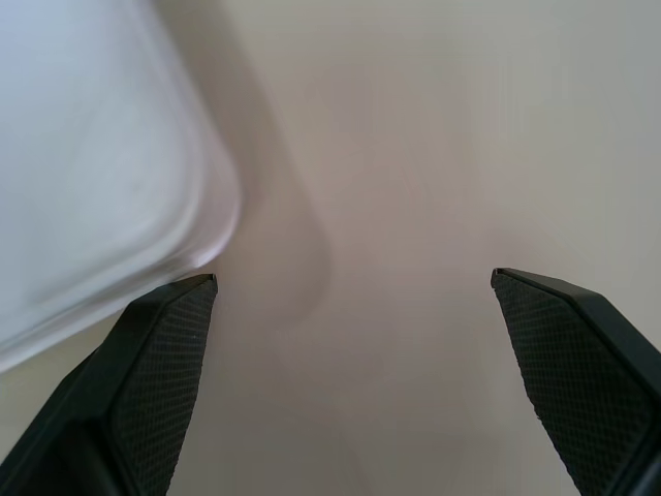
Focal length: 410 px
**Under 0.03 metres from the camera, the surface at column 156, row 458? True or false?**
false

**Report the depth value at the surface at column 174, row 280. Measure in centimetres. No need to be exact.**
9 centimetres

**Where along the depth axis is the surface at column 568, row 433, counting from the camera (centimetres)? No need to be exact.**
7 centimetres

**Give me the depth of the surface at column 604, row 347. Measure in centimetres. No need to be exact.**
6 centimetres

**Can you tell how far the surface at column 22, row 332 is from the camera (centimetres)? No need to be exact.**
9 centimetres

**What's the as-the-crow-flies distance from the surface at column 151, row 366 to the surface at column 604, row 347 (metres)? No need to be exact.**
0.07 metres

